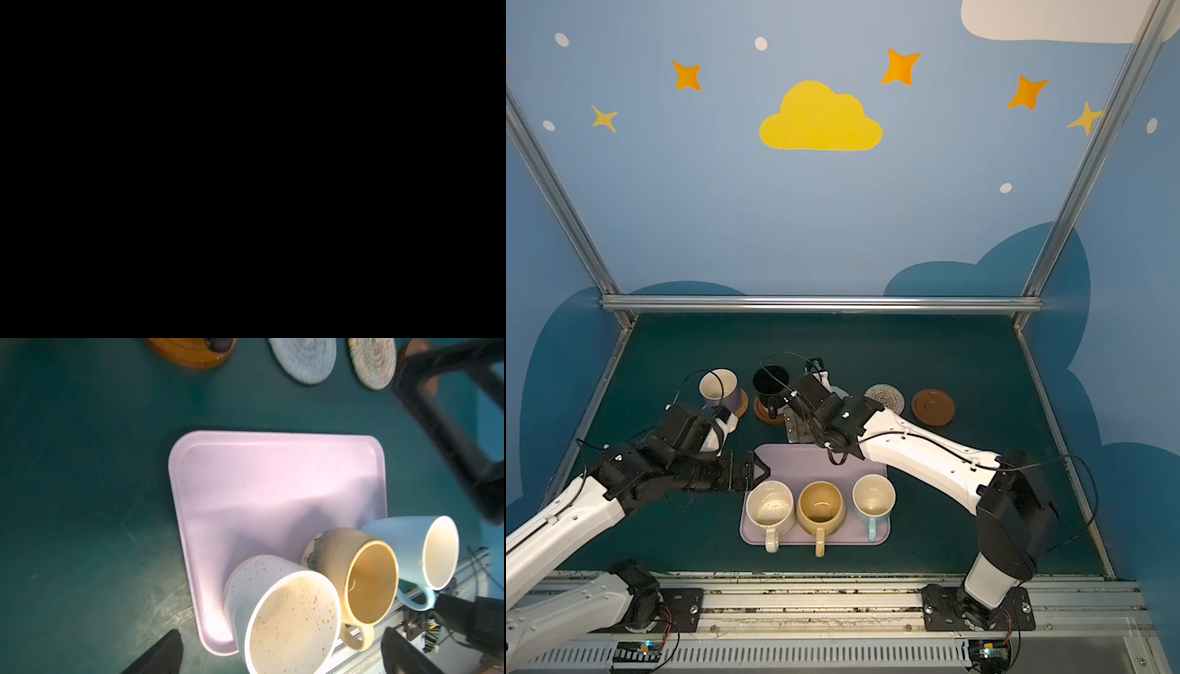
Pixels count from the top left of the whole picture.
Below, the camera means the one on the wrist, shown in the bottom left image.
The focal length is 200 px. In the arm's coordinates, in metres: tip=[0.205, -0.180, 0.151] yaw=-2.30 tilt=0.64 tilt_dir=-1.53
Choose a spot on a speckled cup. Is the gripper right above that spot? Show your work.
Speckled cup: at (287, 622)
Spot straight below the gripper: (218, 569)
Error right in the image ≈ 0.070 m
Error up in the image ≈ -0.058 m
Image right, in the arm's axes = (cos(yaw), sin(yaw)) = (cos(-2.30), sin(-2.30)) = (-0.666, -0.746)
Image up, in the arm's axes = (-sin(yaw), cos(yaw)) = (0.746, -0.666)
Move = error right · image right + error up · image up = 0.070 · (-0.666, -0.746) + (-0.058) · (0.746, -0.666) = (-0.090, -0.014) m
Target = tip + move = (0.205, -0.180) + (-0.090, -0.014) = (0.115, -0.194) m
Distance to move = √((-0.090)² + (-0.014)²) = 0.091 m
Lined up (within 0.02 m)? 0.091 ≥ 0.02, so no
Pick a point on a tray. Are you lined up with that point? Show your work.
Tray: at (278, 486)
Spot straight below the gripper: (218, 569)
Error right in the image ≈ 0.072 m
Error up in the image ≈ 0.086 m
Image right, in the arm's axes = (cos(yaw), sin(yaw)) = (cos(-2.30), sin(-2.30)) = (-0.666, -0.746)
Image up, in the arm's axes = (-sin(yaw), cos(yaw)) = (0.746, -0.666)
Move = error right · image right + error up · image up = 0.072 · (-0.666, -0.746) + 0.086 · (0.746, -0.666) = (0.016, -0.111) m
Target = tip + move = (0.205, -0.180) + (0.016, -0.111) = (0.221, -0.291) m
Distance to move = √(0.016² + (-0.111)²) = 0.112 m
Lined up (within 0.02 m)? 0.112 ≥ 0.02, so no
